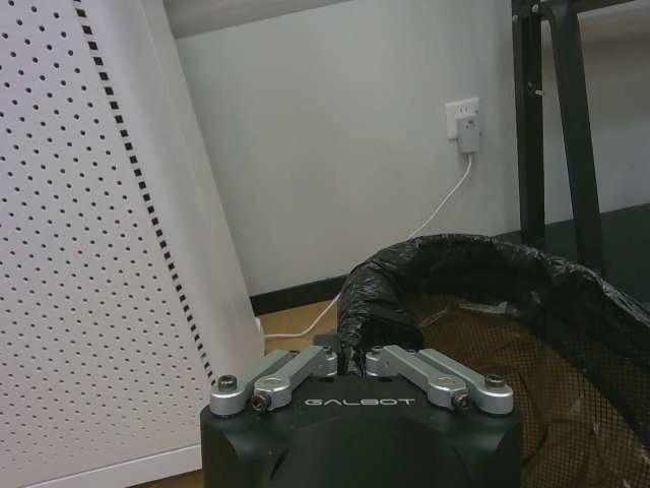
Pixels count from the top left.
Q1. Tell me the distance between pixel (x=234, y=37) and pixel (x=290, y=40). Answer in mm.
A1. 124 mm.

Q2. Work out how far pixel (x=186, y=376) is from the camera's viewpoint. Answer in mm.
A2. 506 mm.

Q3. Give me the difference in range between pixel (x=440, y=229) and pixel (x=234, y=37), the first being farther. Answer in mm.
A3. 170 mm.

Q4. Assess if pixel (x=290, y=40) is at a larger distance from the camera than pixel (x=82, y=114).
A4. Yes.

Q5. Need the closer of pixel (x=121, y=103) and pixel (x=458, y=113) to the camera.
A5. Pixel (x=121, y=103).

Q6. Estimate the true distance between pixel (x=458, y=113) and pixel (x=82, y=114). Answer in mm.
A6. 812 mm.

